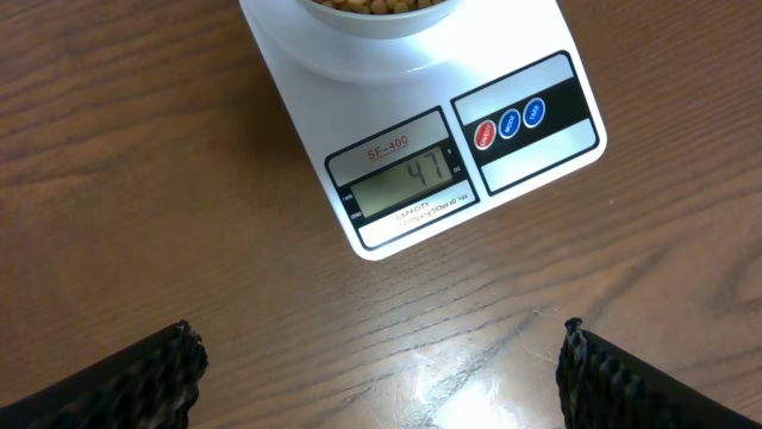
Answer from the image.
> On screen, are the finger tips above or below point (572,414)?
above
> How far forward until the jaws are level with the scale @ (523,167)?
12.7 centimeters
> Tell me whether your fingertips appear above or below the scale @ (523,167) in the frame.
below
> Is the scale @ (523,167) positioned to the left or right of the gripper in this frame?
right
